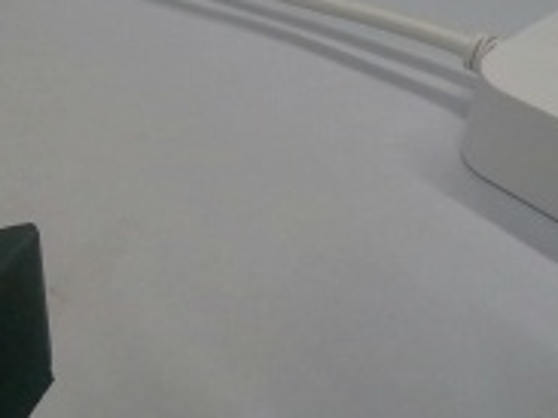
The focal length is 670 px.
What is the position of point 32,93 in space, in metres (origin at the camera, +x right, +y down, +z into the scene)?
(-0.092, -0.043, 0.243)

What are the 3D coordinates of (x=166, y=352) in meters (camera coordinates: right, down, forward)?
(-0.027, 0.034, 0.158)

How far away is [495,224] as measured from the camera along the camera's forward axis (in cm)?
18.7

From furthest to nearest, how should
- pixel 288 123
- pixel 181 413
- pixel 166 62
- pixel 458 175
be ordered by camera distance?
1. pixel 166 62
2. pixel 288 123
3. pixel 458 175
4. pixel 181 413

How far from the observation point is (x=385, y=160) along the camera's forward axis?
208 millimetres

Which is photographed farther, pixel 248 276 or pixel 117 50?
pixel 117 50

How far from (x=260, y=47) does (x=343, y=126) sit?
60mm

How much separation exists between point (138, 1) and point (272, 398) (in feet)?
0.682

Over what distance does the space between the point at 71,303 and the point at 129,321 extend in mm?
17

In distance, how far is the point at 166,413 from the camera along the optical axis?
0.147 meters

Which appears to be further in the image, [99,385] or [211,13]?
[211,13]

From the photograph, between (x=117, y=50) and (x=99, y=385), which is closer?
(x=99, y=385)

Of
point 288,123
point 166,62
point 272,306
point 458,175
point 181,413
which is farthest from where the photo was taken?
point 166,62

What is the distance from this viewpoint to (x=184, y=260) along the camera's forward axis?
180 mm

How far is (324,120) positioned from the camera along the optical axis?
0.735 feet

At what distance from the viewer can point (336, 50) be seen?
10.13 inches

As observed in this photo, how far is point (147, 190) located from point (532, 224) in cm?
11.1

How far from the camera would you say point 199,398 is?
0.149 m

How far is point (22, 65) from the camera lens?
0.258 m

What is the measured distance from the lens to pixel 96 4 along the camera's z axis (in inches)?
11.52

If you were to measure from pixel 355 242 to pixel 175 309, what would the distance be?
0.052 meters

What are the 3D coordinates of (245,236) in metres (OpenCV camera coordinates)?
(-0.010, 0.008, 0.186)
